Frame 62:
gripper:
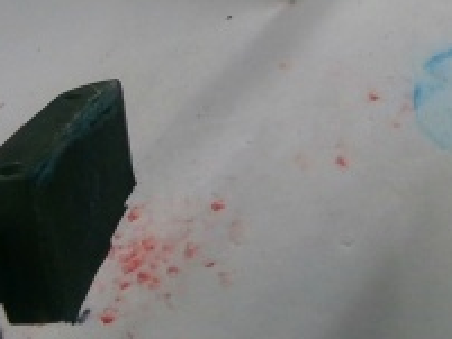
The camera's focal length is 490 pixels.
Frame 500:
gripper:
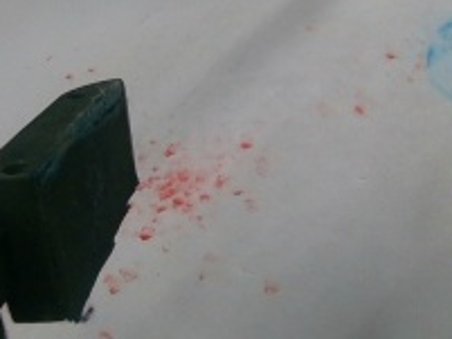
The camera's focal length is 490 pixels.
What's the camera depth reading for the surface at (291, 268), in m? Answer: 0.158m
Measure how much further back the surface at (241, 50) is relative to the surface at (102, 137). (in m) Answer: 0.121m
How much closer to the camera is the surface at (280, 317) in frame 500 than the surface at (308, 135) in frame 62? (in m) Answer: 0.023m
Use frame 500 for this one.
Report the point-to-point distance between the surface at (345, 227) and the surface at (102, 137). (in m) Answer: 0.091m
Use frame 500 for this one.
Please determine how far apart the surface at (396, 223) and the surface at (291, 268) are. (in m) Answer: 0.037m
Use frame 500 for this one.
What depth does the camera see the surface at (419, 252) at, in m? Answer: 0.146m
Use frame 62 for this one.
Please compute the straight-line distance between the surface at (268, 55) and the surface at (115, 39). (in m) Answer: 0.084m
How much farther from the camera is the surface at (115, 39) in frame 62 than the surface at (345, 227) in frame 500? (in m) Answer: 0.084m
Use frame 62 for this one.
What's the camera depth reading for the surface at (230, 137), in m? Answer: 0.186m
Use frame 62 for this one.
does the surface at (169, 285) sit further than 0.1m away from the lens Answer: Yes
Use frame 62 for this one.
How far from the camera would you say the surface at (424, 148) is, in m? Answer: 0.156m
